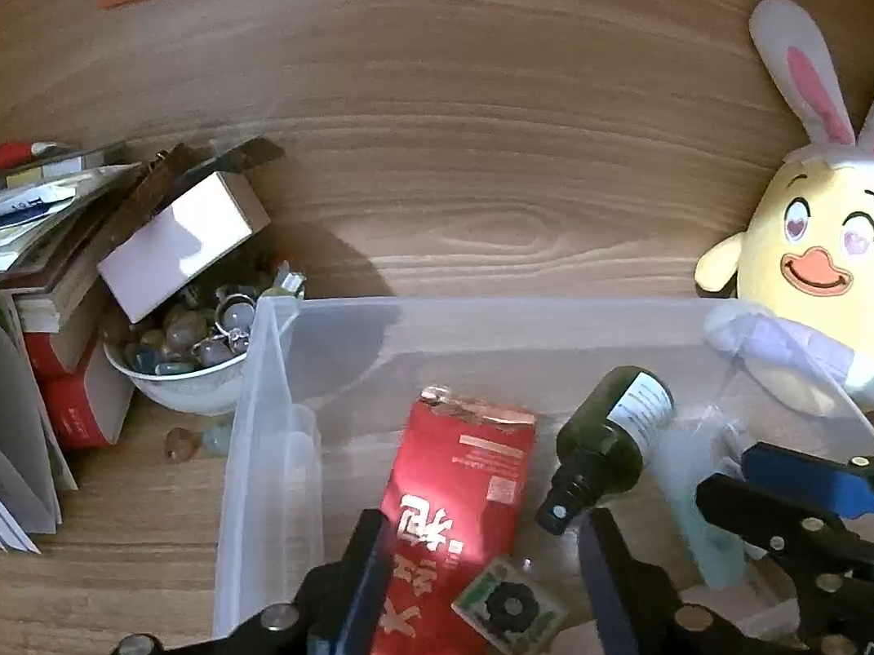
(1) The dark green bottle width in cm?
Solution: Probably around 4.0 centimeters.
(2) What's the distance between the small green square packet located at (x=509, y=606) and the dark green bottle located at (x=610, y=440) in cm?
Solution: 8.1 centimeters or so.
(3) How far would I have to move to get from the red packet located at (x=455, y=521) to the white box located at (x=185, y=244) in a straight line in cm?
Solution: 16.5 centimeters
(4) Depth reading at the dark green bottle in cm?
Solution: It's about 20.6 centimeters away.
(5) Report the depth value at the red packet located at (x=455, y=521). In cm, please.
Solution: 19.5 centimeters from the camera.
